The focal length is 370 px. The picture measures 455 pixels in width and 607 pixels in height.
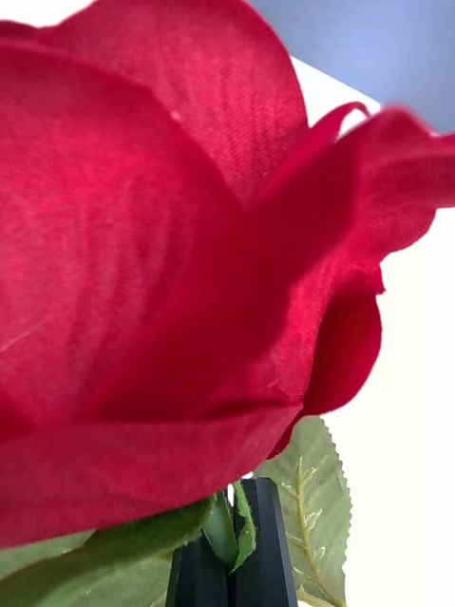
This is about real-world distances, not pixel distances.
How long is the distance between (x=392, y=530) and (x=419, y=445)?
7.8 cm

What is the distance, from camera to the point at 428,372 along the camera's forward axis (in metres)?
0.32

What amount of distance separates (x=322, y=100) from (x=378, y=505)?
13.16 inches

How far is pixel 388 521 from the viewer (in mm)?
322

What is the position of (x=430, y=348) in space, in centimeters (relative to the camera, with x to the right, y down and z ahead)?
(17.3, 3.8, 31.7)

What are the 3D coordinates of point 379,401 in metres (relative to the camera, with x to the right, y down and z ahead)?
(0.126, 0.081, 0.310)

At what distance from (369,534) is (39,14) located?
0.46m

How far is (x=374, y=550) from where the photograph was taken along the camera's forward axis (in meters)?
0.32

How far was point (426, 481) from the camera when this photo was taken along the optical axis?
32.9 centimetres

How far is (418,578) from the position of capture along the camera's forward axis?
33.3 centimetres

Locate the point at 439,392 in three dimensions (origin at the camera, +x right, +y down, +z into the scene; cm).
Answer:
(18.4, 7.8, 32.3)

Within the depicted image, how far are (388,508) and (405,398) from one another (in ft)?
0.32

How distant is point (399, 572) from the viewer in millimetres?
327

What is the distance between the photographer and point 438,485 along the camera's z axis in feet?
1.09

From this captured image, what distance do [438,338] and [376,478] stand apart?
0.13 meters

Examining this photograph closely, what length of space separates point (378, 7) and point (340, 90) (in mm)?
70

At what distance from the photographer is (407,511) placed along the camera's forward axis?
1.070 ft

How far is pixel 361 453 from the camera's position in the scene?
1.015ft
